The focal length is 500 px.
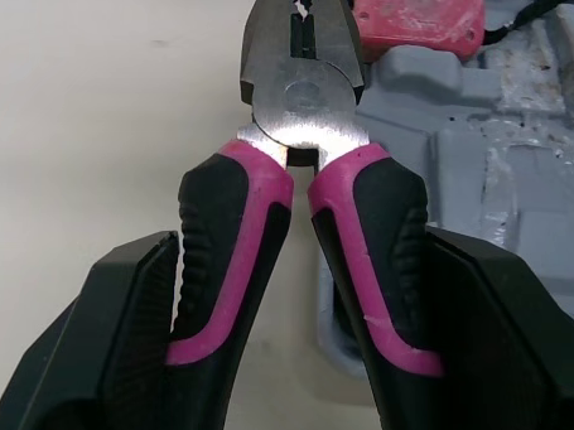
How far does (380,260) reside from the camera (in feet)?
0.264

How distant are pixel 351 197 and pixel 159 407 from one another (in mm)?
46

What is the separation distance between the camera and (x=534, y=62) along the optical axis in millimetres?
223

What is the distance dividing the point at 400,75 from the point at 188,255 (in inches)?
5.84

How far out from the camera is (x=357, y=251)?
82 mm

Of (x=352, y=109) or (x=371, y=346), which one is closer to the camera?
(x=371, y=346)

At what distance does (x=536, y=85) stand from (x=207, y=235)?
185 millimetres

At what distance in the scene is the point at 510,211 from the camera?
0.195 metres

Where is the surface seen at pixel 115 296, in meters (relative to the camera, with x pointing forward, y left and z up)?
(0.067, 0.024, -0.011)

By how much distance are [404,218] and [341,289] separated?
0.016 m

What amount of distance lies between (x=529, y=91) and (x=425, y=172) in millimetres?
63

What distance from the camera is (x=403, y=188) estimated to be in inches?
3.58

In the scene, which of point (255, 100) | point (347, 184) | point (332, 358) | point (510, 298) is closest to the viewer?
point (510, 298)

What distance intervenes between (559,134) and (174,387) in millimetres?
193

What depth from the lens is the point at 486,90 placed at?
21.2cm

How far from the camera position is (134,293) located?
0.068 metres

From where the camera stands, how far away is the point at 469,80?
213 millimetres

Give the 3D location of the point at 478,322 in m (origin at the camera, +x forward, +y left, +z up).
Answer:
(0.073, -0.027, -0.015)

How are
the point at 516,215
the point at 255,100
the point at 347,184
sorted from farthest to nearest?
the point at 516,215 → the point at 255,100 → the point at 347,184

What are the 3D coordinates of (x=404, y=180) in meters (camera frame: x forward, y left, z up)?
(0.094, -0.021, 0.006)

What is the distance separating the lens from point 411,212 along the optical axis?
0.288ft

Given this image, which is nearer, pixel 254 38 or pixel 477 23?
pixel 254 38

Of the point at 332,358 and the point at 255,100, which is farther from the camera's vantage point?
the point at 332,358
